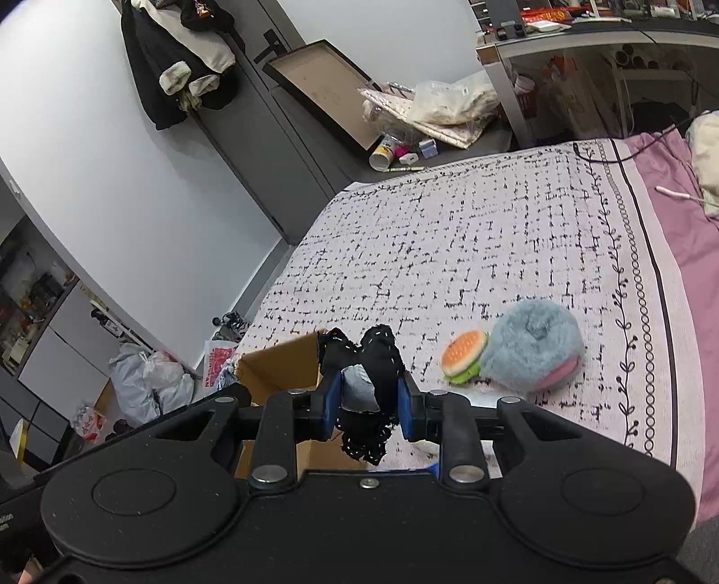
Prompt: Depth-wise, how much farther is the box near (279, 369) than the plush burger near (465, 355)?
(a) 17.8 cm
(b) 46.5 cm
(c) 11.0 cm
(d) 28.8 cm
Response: c

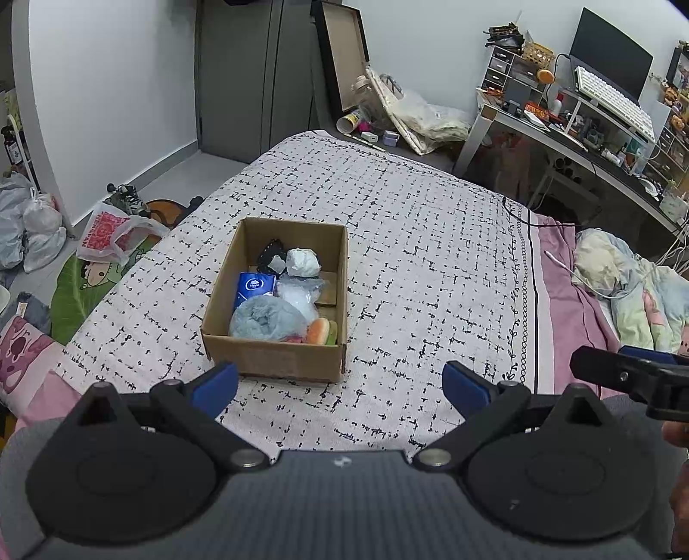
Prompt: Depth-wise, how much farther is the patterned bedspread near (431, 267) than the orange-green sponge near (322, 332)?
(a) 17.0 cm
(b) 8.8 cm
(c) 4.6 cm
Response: a

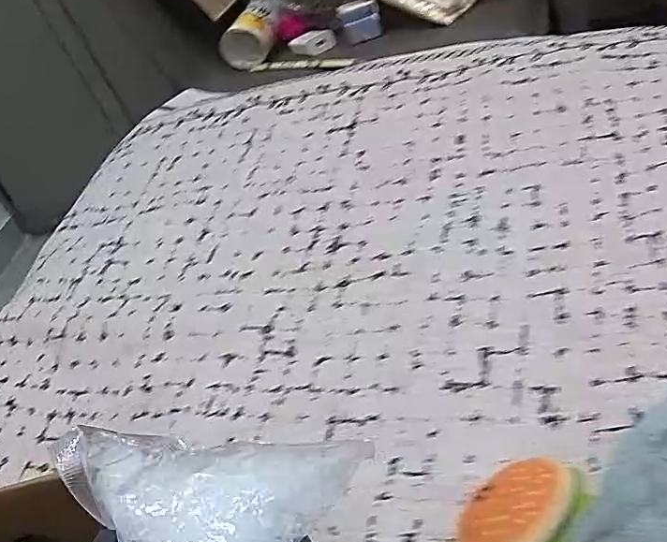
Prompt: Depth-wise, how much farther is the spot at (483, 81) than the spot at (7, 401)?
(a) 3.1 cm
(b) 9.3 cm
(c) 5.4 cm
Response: b

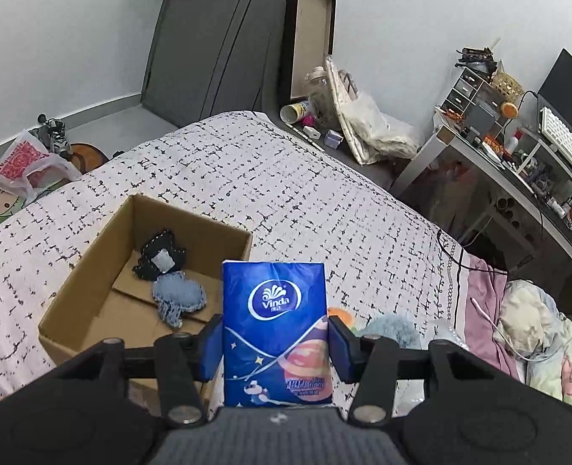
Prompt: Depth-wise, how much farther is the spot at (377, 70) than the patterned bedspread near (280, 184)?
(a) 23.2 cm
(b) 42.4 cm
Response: b

